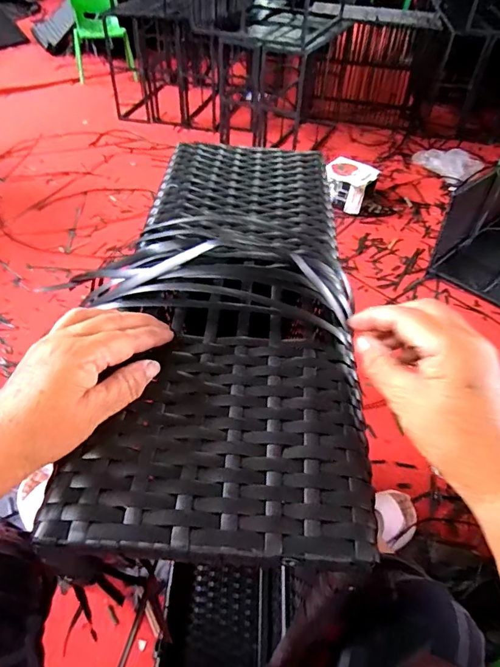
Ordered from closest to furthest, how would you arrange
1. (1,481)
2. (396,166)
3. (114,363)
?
(1,481) < (114,363) < (396,166)

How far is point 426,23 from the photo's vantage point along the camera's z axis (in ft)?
7.101

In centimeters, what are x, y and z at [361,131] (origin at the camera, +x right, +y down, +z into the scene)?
(58.9, -107.0, 236.0)

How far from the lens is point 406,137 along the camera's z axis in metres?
2.294

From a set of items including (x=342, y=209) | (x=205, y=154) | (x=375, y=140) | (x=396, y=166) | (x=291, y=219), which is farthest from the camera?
(x=375, y=140)

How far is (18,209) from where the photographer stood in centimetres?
166.7

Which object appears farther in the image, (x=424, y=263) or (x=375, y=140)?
(x=375, y=140)

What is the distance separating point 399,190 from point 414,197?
0.223 feet

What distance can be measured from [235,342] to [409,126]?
2436 millimetres

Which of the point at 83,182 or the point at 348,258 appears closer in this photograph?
the point at 348,258

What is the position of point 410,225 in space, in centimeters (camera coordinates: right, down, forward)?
(60.9, -41.0, 169.0)

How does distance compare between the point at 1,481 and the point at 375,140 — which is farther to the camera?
the point at 375,140

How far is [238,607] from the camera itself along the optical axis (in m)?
0.806

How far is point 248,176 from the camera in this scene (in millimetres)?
519

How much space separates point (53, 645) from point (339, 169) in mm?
1724

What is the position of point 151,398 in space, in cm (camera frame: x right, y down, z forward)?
(-6.6, 4.4, 29.8)

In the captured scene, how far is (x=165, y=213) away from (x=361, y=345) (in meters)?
0.252

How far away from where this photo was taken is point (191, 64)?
251.0 cm

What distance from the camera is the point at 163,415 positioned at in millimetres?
290

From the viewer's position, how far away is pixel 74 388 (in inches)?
10.23

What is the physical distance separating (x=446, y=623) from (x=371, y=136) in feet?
7.657

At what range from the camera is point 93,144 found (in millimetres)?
2089

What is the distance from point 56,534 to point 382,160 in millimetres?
2205
